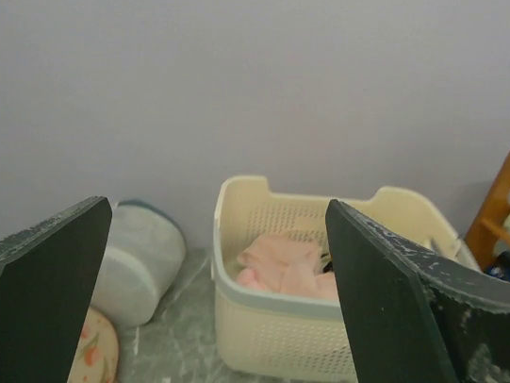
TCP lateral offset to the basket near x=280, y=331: right: 2.6 in
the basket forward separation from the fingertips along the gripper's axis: 3.2 in
